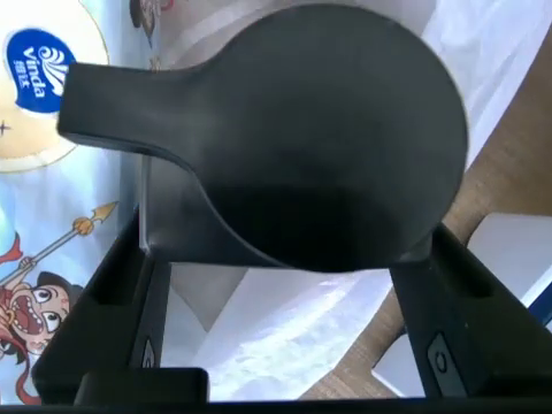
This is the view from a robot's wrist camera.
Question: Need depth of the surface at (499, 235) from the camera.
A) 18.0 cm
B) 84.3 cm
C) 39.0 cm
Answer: A

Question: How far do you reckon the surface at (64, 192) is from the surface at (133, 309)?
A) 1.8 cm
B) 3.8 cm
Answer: B

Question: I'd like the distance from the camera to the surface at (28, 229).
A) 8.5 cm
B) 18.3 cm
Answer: A

